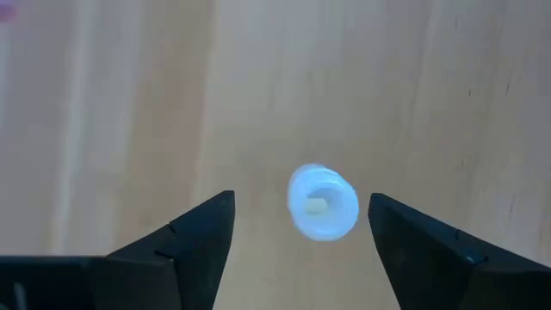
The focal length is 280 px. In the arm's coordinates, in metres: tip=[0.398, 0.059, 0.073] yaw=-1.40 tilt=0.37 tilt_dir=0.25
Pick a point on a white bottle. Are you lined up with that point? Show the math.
White bottle: pixel (324, 209)
Going straight down, the gripper lands at: (301, 200)
Error right in the picture ≈ 0.010 m
Error up in the picture ≈ -0.004 m
Picture right, in the arm's axes = (cos(yaw), sin(yaw)) = (cos(-1.40), sin(-1.40)) = (0.170, -0.985)
Picture up, in the arm's axes = (-sin(yaw), cos(yaw)) = (0.985, 0.170)
Move = error right × picture right + error up × picture up = 0.010 × (0.170, -0.985) + (-0.004) × (0.985, 0.170) = (-0.002, -0.011) m
Goal = tip + move = (0.398, 0.059) + (-0.002, -0.011) = (0.396, 0.048) m
Distance to move = √((-0.002)² + (-0.011)²) = 0.011 m
Lined up (within 0.02 m)? 0.011 < 0.02, so yes
